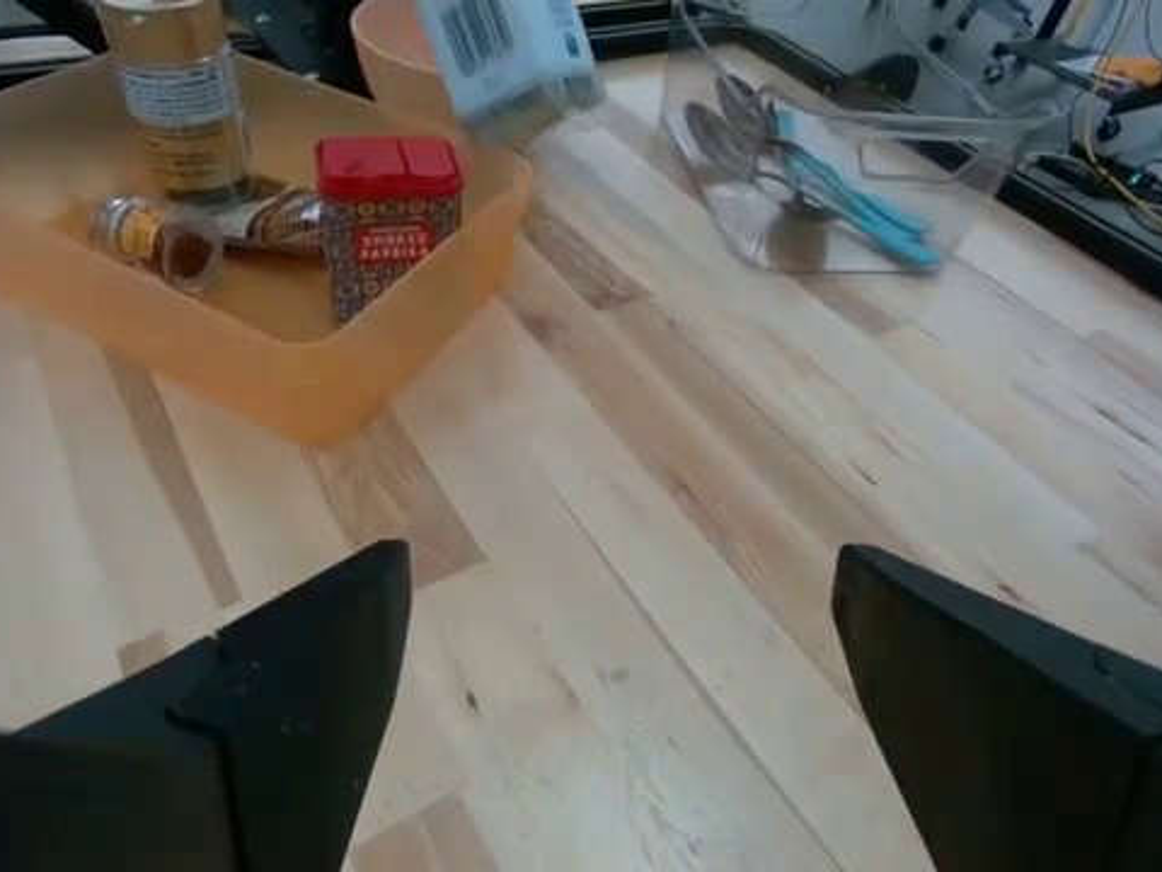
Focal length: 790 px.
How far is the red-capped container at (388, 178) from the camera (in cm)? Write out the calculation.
Physical span: about 6.2 cm
Edges: (322, 231), (457, 217)
Span in the image = sqrt((457 - 322)^2 + (231 - 217)^2) = 136 px
Distance = focal length * physical span / span in the image = 790 * 6.2 / 136 = 36.0 cm
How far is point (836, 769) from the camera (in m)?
0.28
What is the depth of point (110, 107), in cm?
45.9
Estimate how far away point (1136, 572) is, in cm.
35.4
